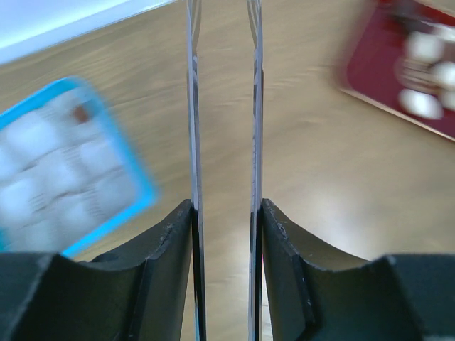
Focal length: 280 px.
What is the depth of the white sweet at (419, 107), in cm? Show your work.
Real size ≈ 3.3 cm
Edge pixels: (417, 116), (424, 93)
Size in the image = √((424 − 417)² + (116 − 93)²) = 24 px
Distance = focal length × real size ÷ size in the image = 280 × 3.3 ÷ 24 = 38.5 cm
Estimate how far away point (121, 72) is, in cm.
39.3
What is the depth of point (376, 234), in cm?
36.9
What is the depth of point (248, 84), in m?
0.390
